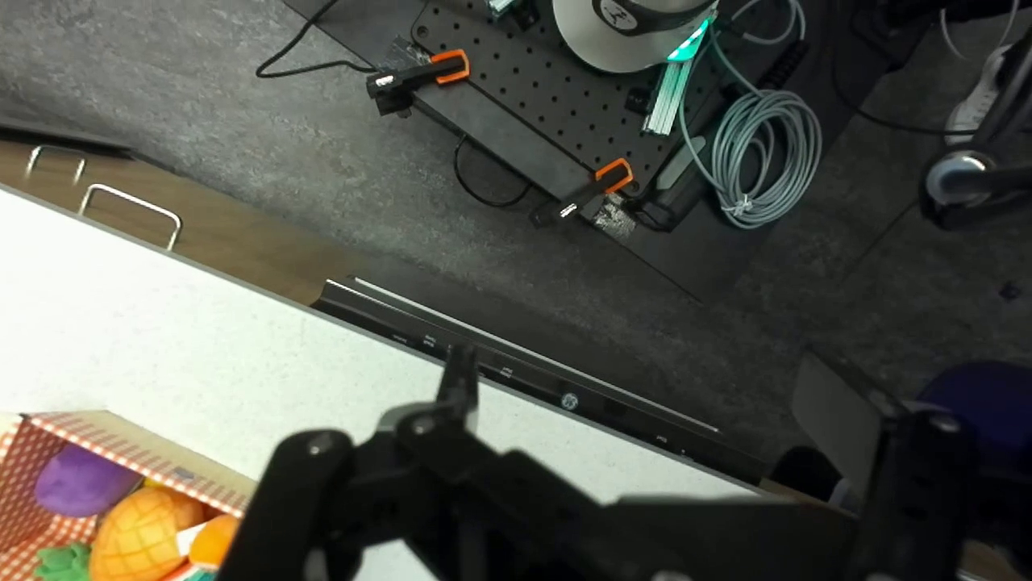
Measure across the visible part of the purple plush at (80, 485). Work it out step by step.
Real size: about 6.9 cm
Edges: (43, 469), (116, 502)
Size in pixels = sqrt((116 - 43)^2 + (502 - 469)^2) = 80 px
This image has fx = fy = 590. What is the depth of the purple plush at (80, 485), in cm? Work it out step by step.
Depth = focal length * real size / size in pixels = 590 * 6.9 / 80 = 50.9 cm
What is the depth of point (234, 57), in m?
1.387
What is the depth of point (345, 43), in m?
0.624
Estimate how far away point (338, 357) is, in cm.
61.7
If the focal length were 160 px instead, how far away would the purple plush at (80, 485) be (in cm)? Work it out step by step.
Depth = focal length * real size / size in pixels = 160 * 6.9 / 80 = 13.8 cm
